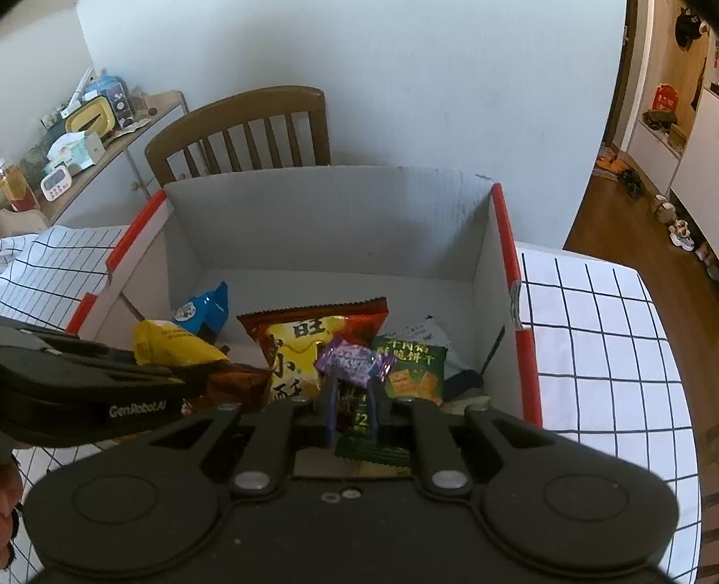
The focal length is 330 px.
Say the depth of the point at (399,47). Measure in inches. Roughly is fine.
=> 26 inches
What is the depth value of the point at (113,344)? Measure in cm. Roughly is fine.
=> 21 centimetres
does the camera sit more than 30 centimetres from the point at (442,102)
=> yes
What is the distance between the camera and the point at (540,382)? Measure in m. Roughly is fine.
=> 0.23 metres
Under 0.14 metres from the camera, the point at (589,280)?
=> no
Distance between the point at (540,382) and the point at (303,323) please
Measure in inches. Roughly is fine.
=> 7 inches
